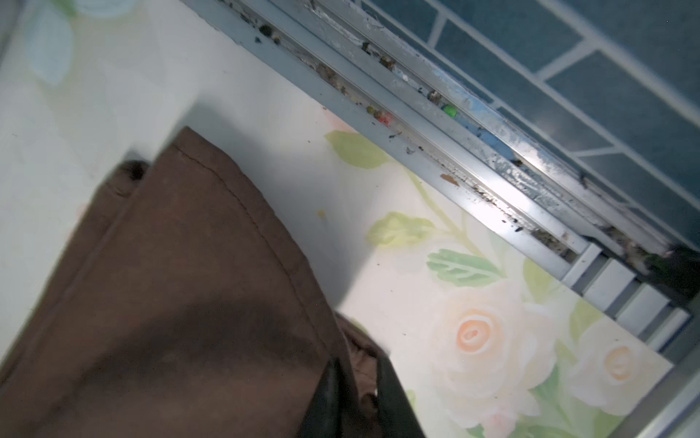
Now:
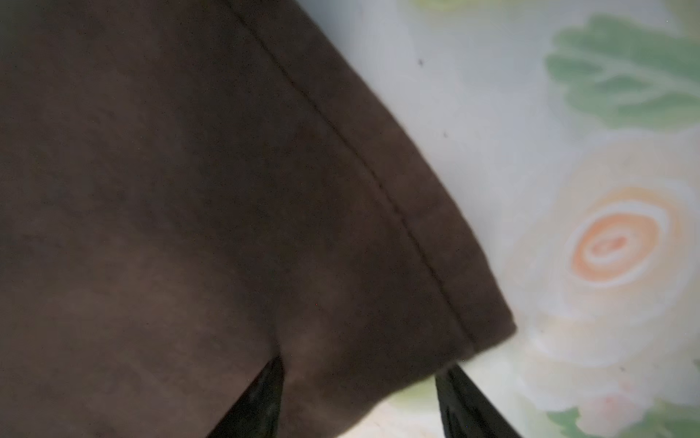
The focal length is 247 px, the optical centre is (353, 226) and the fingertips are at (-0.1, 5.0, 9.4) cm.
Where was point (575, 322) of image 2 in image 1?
[466, 373]
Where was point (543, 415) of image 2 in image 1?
[465, 431]
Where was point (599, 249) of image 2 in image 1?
[467, 336]
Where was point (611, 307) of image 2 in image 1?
[480, 364]
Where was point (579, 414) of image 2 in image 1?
[483, 428]
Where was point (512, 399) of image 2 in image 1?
[445, 422]
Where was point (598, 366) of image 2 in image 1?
[484, 397]
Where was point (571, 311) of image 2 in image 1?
[463, 368]
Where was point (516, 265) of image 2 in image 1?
[432, 347]
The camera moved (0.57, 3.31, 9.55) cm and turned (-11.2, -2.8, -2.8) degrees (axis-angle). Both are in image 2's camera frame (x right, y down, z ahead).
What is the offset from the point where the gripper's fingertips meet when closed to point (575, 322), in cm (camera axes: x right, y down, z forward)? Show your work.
Same point in image 1: (466, 373)
Lens distortion: small
Corrected for the turn = (466, 373) rotated by (11.2, 2.8, 2.8) degrees = (464, 321)
Parallax in x = 464 - 575 = -111 px
Pixels from centre = 464 - 353 = 111 px
Depth = (focal length * move right - pixels from centre * move ahead) / parallax = (247 * 0.57 - 111 * 9.55) / (-111) = (140.79 - 1060.05) / (-111) = -919.26 / (-111) = 8.3 cm
Right of the camera: about 7.4 cm
Down from the camera: about 3.0 cm
Offset = (right, down, depth) - fingertips = (7.4, 3.0, 8.3) - (-0.1, 5.0, 9.4) = (7.5, -2.0, -1.1) cm
Would closing now pinch that exact spot? no
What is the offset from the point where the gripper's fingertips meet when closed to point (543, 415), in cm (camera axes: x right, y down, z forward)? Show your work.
Same point in image 1: (465, 431)
Lens distortion: small
Corrected for the turn = (465, 431) rotated by (11.2, 2.8, 2.8) degrees = (456, 368)
Parallax in x = 456 - 543 = -87 px
Pixels from centre = 456 - 353 = 103 px
Depth = (focal length * move right - pixels from centre * move ahead) / parallax = (247 * 0.57 - 103 * 9.55) / (-87) = (140.79 - 983.65) / (-87) = -842.86 / (-87) = 9.7 cm
Right of the camera: about 7.5 cm
Down from the camera: about 7.0 cm
Offset = (right, down, depth) - fingertips = (7.5, 7.0, 9.7) - (-0.1, 5.0, 9.4) = (7.6, 2.0, 0.3) cm
Would closing now pinch that exact spot? no
